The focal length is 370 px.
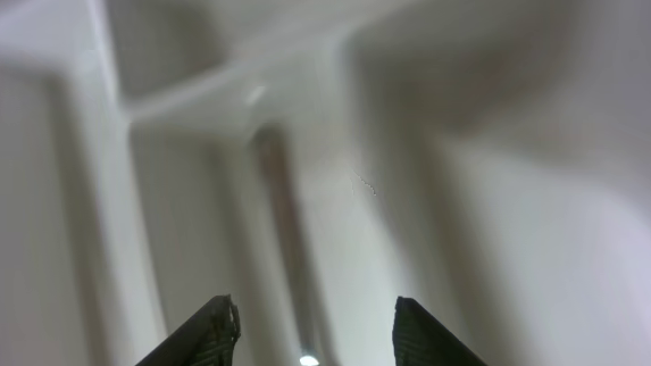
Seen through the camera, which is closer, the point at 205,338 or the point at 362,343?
the point at 205,338

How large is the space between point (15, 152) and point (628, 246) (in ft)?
1.020

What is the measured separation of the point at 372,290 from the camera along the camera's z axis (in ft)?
0.580

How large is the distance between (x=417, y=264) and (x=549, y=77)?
0.100 m

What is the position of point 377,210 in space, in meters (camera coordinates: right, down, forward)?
(0.025, 0.013, 0.178)

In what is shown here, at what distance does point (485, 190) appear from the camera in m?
0.167

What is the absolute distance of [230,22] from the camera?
0.654ft

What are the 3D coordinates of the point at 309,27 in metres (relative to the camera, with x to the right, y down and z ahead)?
(-0.009, -0.083, 0.197)

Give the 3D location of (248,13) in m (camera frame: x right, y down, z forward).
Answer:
(-0.042, -0.093, 0.198)

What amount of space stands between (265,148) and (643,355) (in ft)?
0.602

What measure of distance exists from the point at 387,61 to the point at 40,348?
240 millimetres

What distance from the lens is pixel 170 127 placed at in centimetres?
17.2

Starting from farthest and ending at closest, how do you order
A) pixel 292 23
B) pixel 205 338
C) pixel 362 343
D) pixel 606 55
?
1. pixel 292 23
2. pixel 362 343
3. pixel 606 55
4. pixel 205 338

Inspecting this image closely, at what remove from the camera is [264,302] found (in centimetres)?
18.6

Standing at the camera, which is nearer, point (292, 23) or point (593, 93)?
point (593, 93)

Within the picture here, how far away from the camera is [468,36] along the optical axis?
0.549 feet

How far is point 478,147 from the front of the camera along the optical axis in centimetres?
16.8

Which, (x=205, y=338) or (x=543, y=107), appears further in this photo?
(x=543, y=107)

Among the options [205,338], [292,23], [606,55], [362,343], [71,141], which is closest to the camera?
[205,338]

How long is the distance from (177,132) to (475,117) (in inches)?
5.49

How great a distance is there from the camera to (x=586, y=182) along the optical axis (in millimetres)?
159

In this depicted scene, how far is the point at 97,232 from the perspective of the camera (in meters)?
0.214

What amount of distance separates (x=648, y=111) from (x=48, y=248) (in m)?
0.298
